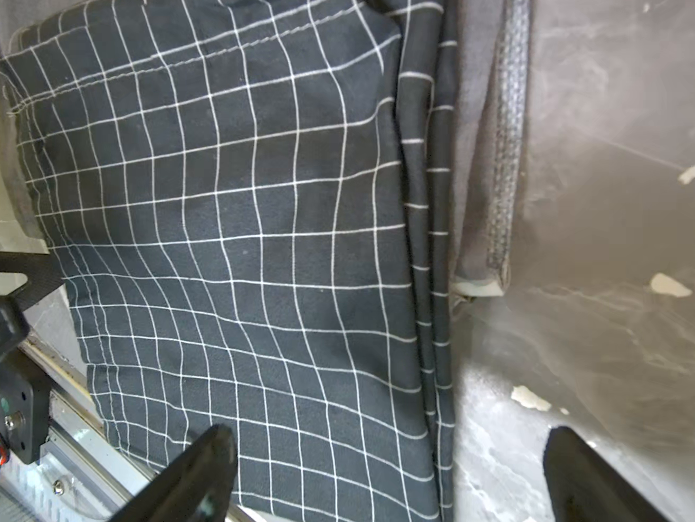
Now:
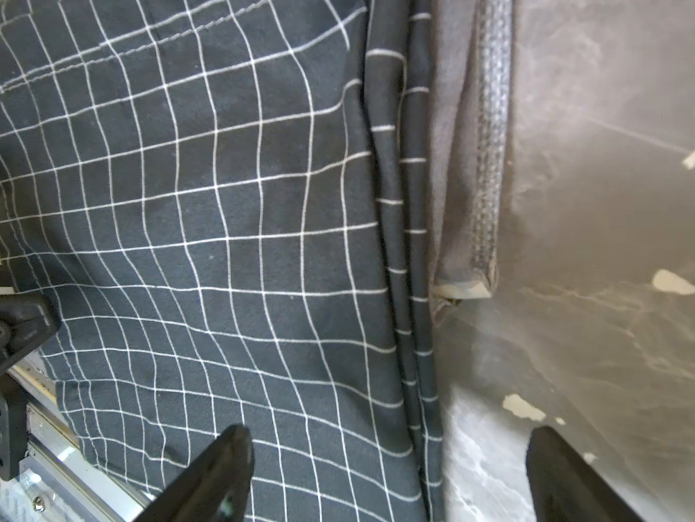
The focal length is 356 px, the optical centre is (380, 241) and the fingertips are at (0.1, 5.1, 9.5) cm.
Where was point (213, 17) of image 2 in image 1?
[259, 37]
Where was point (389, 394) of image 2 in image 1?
[409, 380]
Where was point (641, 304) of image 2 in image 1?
[640, 305]
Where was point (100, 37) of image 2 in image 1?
[152, 50]
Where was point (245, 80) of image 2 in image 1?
[285, 93]
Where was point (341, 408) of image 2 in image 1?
[361, 394]
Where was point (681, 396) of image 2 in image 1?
[675, 389]
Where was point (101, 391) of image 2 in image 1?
[127, 377]
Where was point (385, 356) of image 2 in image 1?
[407, 346]
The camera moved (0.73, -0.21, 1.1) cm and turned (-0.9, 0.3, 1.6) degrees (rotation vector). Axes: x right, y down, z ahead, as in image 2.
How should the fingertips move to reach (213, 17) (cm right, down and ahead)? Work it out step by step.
In image 1: (259, 37)
Lens distortion: small
Without the rotation = (259, 37) rotated by (0.9, -0.3, -1.6) degrees = (250, 33)
Parallax in x = 250 − 213 = 37 px
Pixels from centre = 250 − 380 = -130 px
Depth = (focal length × move right − pixels from centre × move ahead) ÷ parallax = (356 × 0.73 − (-130) × 1.1) ÷ 37 = (259.88 − (-143)) ÷ 37 = 402.88 ÷ 37 = 10.9 cm
Right of the camera ≈ -5.1 cm
Down from the camera ≈ -6.4 cm
Offset = (right, down, depth) − fingertips = (-5.1, -6.4, 10.9) − (0.1, 5.1, 9.5) = (-5.2, -11.5, 1.4) cm
Between the fingers? no
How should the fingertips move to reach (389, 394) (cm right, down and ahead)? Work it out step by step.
In image 1: (409, 380)
Lens distortion: small
Without the rotation = (409, 380) rotated by (0.9, -0.3, -1.6) degrees = (411, 373)
Parallax in x = 411 − 389 = 22 px
Pixels from centre = 411 − 380 = 31 px
Depth = (focal length × move right − pixels from centre × move ahead) ÷ parallax = (356 × 0.73 − 31 × 1.1) ÷ 22 = (259.88 − 34.1) ÷ 22 = 225.78 ÷ 22 = 10.3 cm
Right of the camera ≈ 0.3 cm
Down from the camera ≈ 4.1 cm
Offset = (right, down, depth) − fingertips = (0.3, 4.1, 10.3) − (0.1, 5.1, 9.5) = (0.2, -1.0, 0.8) cm
Between the fingers? maybe
